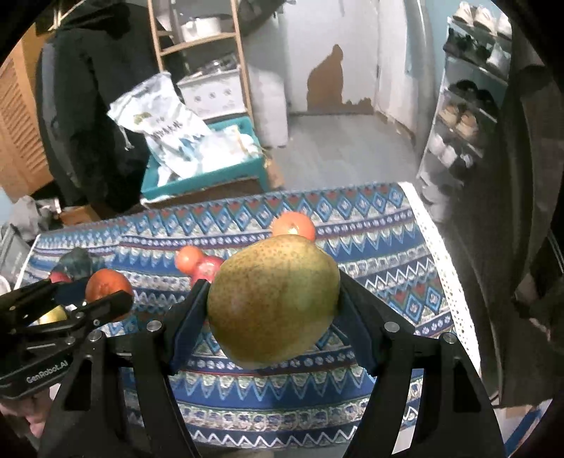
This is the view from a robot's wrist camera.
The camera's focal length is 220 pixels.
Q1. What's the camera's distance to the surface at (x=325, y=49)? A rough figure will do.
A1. 1.11 m

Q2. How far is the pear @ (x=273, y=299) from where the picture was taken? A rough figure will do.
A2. 0.08 m

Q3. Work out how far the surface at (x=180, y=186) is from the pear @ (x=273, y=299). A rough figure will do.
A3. 0.53 m

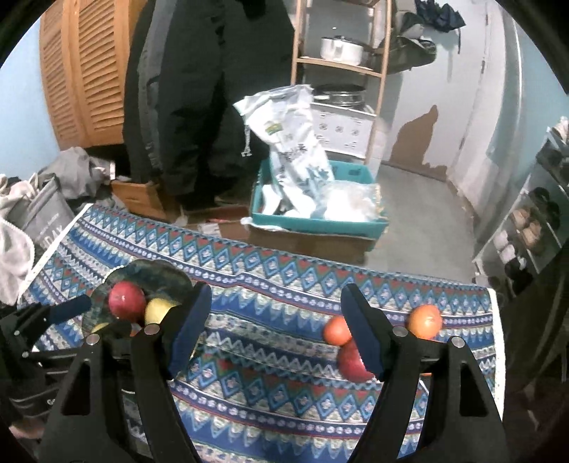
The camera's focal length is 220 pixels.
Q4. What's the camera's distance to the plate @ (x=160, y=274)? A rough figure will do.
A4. 0.35 m

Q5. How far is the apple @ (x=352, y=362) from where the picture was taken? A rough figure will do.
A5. 0.25 m

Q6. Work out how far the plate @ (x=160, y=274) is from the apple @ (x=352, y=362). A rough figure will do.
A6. 0.34 m

